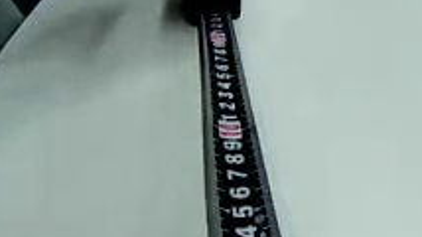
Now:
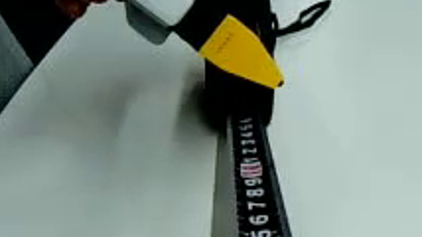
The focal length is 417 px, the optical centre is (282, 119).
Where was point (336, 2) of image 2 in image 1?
out of view
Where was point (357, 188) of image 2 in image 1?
[318, 42]
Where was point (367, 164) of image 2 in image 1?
[326, 27]
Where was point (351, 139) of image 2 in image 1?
[311, 14]
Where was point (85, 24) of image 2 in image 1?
out of view
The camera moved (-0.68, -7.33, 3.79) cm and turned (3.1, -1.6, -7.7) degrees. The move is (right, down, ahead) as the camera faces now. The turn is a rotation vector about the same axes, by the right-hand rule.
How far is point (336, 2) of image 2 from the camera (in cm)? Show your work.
Same point in image 1: out of view, so can't triangulate
Depth ≈ 49.0 cm
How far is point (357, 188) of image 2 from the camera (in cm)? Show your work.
Same point in image 1: (318, 42)
Lens distortion: small
Without the rotation = (318, 42) rotated by (-3.1, 1.6, 7.7) degrees = (338, 71)
Disparity in y = 71 - 188 = -117 px
Pixels from centre = 71 - 119 = -48 px
Depth = (focal length · move down - pixels from centre · move ahead) / disparity = (417 · (-7.33) - (-48) · 3.79) / (-117) = (-3056.61 - (-181.92)) / (-117) = -2874.69 / (-117) = 24.6 cm
